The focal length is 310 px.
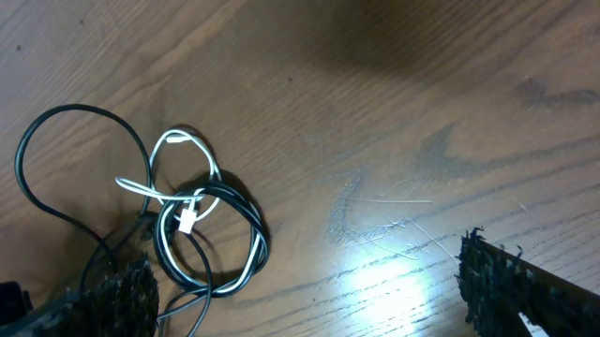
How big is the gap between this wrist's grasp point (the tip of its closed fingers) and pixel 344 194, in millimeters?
164

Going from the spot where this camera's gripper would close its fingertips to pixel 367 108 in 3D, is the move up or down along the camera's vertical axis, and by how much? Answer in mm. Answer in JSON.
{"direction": "up", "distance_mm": 82}

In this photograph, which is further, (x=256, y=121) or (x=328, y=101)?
(x=256, y=121)

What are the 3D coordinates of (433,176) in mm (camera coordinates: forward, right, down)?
(229, 103, 7)

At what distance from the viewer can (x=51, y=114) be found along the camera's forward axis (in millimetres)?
364

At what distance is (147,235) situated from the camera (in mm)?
335

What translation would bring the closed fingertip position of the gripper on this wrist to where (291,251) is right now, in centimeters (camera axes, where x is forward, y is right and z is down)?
(18.1, -0.5, 4.2)

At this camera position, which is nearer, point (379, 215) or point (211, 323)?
point (379, 215)

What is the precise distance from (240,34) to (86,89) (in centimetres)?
20.9

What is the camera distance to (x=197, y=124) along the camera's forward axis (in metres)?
0.299

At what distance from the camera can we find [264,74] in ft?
0.883

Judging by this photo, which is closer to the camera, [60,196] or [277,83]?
[277,83]

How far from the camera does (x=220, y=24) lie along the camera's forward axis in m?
0.280

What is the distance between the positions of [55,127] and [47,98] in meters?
0.038

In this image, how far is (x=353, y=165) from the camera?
0.249 metres

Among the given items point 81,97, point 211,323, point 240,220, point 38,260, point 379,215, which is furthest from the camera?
point 38,260

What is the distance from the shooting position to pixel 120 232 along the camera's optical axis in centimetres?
35.0

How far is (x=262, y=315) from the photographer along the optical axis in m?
0.292

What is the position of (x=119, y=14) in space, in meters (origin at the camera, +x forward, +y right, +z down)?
(0.322, -0.190, -0.163)

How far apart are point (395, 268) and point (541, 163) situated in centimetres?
12.7

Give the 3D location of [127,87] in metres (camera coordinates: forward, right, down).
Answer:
(0.326, -0.183, -0.086)

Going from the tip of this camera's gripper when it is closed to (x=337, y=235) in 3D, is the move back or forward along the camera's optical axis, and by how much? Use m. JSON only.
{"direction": "forward", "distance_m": 0.164}

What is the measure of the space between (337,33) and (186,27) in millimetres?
152

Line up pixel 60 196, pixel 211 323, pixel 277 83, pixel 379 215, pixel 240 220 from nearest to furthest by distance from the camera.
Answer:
pixel 379 215 → pixel 277 83 → pixel 240 220 → pixel 211 323 → pixel 60 196

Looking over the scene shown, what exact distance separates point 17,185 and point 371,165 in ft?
1.552

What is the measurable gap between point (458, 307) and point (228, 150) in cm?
23.9

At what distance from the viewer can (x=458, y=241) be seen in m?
0.226
